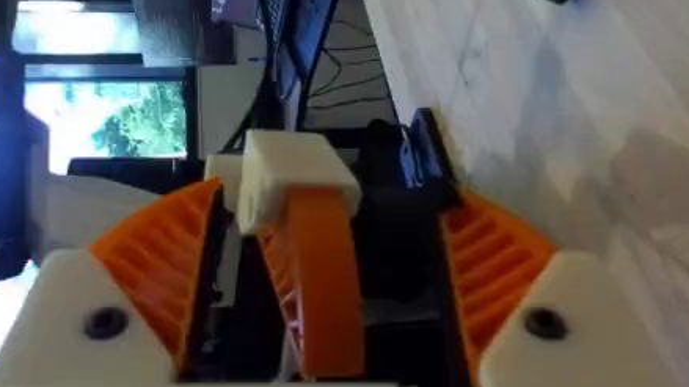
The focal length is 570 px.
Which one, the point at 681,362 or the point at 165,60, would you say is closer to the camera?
the point at 681,362

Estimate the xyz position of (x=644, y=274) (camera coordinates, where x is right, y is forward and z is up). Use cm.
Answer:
(13.1, 26.2, -3.6)

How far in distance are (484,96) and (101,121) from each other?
3.338 metres

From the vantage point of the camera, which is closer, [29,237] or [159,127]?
[29,237]

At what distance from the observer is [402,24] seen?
1.800ft

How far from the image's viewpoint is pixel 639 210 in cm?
26.3

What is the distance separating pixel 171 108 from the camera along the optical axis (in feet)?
11.106

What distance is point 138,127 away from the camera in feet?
11.027

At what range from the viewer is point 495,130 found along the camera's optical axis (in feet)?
1.261

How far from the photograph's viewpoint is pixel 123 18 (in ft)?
10.343

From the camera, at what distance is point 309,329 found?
173mm

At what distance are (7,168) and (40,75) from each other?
3436 millimetres

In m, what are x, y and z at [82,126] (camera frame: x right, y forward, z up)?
(-1.561, 3.317, 0.402)

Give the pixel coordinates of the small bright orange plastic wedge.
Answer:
(320,282)

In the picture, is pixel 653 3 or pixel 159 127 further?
pixel 159 127

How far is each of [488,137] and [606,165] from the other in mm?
119

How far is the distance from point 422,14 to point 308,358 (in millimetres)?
393

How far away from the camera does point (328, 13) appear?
913 millimetres
